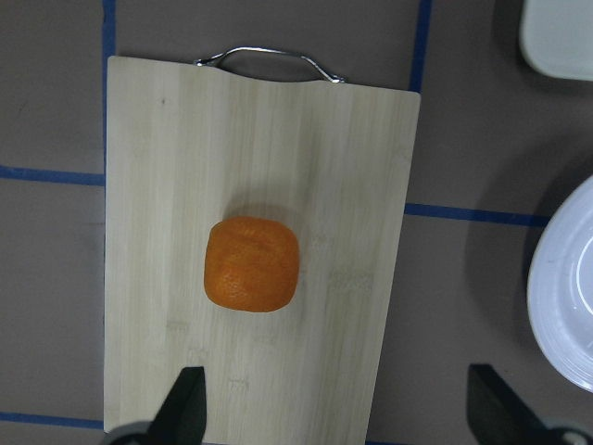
The nearer to the camera, of the orange and the plate at (561, 273), is the orange.
Measured across, the orange comes to 65 mm.
The real-world distance between the orange at (252, 252) and the plate at (561, 273) is approximately 258 mm.
